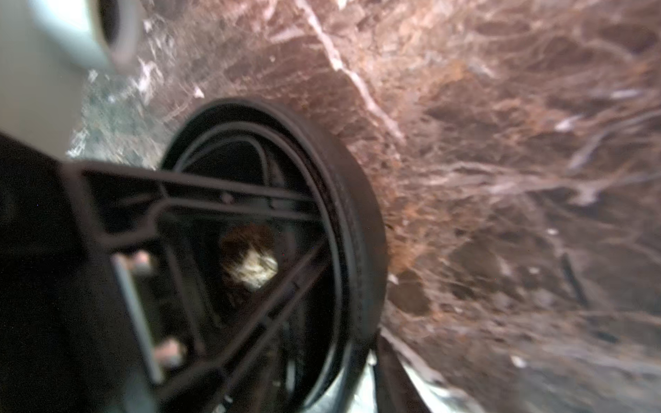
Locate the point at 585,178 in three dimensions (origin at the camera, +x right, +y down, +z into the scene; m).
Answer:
(0.074, -0.008, 0.070)

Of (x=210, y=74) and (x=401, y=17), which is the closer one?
(x=401, y=17)

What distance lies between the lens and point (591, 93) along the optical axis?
0.227 feet

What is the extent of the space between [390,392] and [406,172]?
67mm

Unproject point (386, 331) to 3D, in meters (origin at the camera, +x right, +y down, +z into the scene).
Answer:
(0.023, 0.049, 0.098)

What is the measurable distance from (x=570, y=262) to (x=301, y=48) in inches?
4.90

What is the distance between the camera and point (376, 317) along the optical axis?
8.3 cm

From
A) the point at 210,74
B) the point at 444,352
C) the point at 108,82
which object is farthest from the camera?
the point at 108,82

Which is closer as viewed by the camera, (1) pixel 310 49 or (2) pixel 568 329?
(2) pixel 568 329

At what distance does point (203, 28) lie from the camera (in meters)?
0.14

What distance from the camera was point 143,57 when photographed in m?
0.16

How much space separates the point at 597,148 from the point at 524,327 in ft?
0.18

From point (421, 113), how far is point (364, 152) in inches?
0.96

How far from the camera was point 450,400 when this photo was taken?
89mm

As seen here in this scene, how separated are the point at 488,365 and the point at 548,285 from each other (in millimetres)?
32

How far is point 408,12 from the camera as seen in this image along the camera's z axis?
89mm

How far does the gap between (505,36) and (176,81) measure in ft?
0.56

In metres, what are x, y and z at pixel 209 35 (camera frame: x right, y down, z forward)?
(-0.068, -0.090, 0.133)

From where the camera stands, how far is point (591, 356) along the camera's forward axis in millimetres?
71

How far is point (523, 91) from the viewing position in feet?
0.25

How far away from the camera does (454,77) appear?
8.3 cm

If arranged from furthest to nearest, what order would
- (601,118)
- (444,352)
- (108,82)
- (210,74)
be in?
(108,82), (210,74), (444,352), (601,118)

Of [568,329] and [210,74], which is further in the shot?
[210,74]
